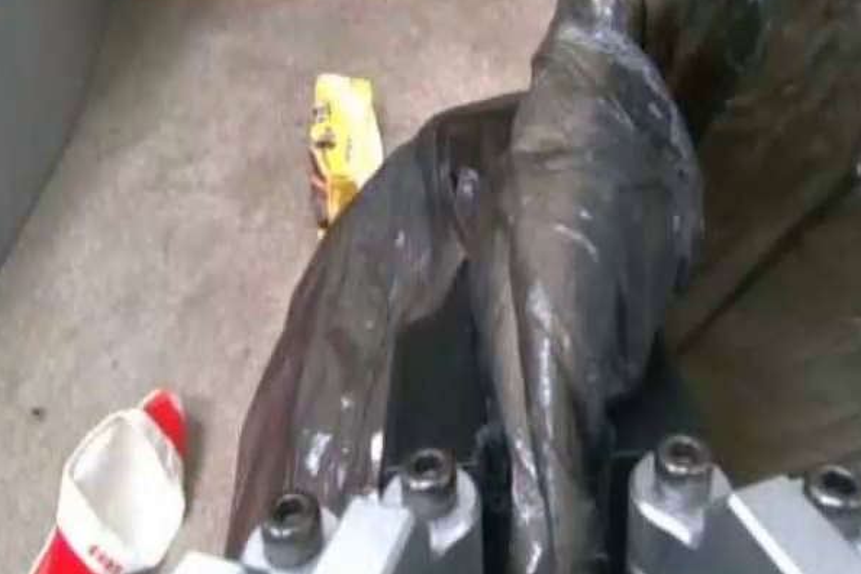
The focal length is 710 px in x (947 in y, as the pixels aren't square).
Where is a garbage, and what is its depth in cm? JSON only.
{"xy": [121, 508], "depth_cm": 51.2}
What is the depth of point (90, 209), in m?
0.736
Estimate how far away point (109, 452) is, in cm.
51.1
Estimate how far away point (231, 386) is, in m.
0.597
